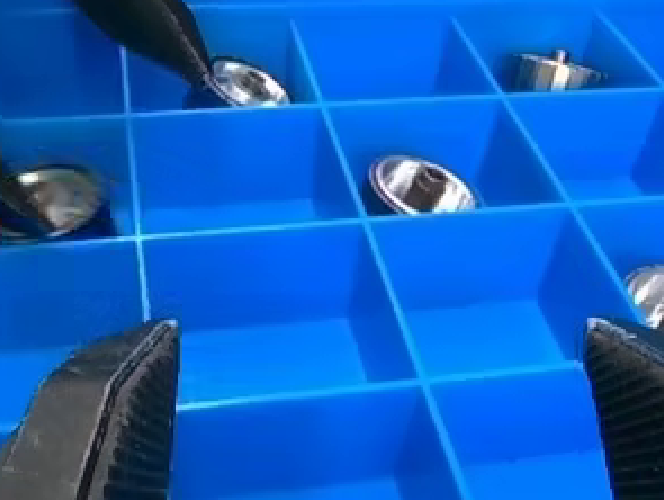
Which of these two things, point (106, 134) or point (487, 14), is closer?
point (106, 134)

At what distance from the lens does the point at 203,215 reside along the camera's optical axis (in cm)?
25.5

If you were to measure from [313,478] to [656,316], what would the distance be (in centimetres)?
9.2

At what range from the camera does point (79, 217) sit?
0.218m

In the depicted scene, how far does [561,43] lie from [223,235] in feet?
0.522

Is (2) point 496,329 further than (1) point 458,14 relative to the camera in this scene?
No

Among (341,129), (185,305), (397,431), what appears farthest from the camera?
(341,129)

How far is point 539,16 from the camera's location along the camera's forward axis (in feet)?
0.982

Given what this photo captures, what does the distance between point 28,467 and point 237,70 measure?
21.4 centimetres

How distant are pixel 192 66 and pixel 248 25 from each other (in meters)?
0.040

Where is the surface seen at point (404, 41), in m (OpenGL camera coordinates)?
(0.023, 0.068, -0.293)

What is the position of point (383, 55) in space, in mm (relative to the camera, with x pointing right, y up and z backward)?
(17, 64, -294)

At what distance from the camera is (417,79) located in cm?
30.2

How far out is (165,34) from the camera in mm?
240

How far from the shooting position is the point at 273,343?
0.222 metres

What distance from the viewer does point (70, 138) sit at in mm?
233

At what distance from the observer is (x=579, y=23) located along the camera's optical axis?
30.5 centimetres

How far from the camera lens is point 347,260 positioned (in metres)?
0.220

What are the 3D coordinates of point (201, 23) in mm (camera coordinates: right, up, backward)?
(-40, 69, -271)

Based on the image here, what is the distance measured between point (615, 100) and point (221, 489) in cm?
16.6

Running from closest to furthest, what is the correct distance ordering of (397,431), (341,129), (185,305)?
(397,431) < (185,305) < (341,129)

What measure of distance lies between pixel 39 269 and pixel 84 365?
122 millimetres

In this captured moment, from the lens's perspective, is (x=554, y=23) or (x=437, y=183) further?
(x=554, y=23)
